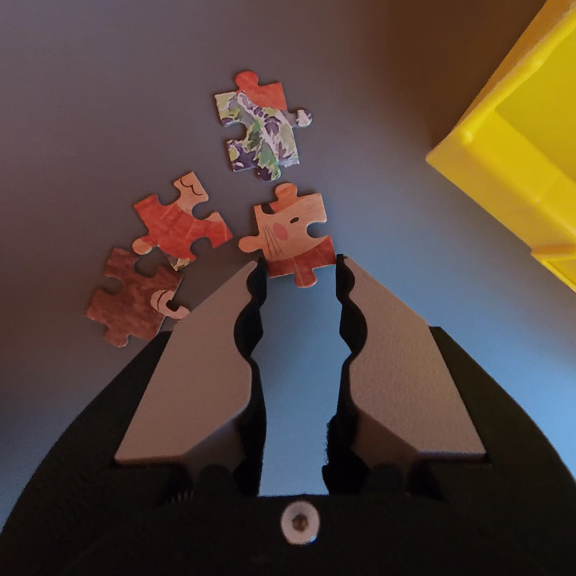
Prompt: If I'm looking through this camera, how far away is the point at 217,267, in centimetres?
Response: The depth is 15.7 centimetres.

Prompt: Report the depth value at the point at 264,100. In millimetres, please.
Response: Looks like 153 millimetres.

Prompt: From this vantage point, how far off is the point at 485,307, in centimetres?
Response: Somewhere near 16.4 centimetres.

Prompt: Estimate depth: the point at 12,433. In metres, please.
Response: About 0.155 metres from the camera.

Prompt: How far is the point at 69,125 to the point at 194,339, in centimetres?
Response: The distance is about 12.3 centimetres.

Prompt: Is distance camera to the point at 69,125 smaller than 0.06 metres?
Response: Nope.

